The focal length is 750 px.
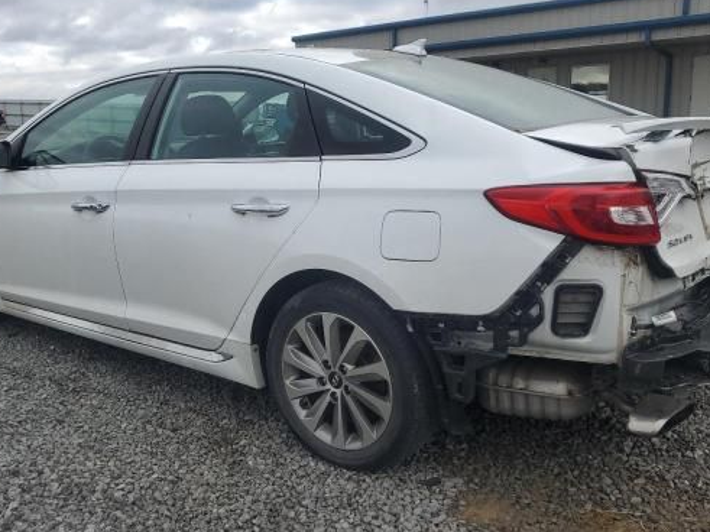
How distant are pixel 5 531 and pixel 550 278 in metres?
1.97

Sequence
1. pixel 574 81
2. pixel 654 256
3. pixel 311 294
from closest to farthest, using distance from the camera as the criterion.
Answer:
pixel 654 256 < pixel 311 294 < pixel 574 81

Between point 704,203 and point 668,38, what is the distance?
58.2ft

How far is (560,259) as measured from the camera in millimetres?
2272

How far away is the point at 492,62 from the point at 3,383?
67.6 ft

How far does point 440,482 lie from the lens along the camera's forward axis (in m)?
2.79

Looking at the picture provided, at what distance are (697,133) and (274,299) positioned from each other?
1.64 meters

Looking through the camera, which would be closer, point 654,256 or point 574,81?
point 654,256

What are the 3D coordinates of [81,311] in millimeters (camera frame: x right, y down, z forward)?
(-1369, 228, 3705)

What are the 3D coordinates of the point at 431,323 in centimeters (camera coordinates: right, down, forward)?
(25, 19, 249)

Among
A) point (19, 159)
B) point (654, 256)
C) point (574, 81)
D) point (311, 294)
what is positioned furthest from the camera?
point (574, 81)

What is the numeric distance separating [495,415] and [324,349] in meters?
0.93

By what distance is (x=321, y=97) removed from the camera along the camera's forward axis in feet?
9.39

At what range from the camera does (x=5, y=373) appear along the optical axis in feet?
12.7

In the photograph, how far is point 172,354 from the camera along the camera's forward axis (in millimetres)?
3309

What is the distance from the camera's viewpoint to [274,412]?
11.2 feet

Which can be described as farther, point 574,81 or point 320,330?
point 574,81

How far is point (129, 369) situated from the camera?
3933 mm

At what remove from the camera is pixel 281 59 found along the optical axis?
3.07 metres

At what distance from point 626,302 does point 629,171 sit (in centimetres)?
40

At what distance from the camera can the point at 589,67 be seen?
2080 centimetres

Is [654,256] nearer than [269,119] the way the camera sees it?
Yes

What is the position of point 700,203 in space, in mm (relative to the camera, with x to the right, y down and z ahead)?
(1193, -218, 2637)
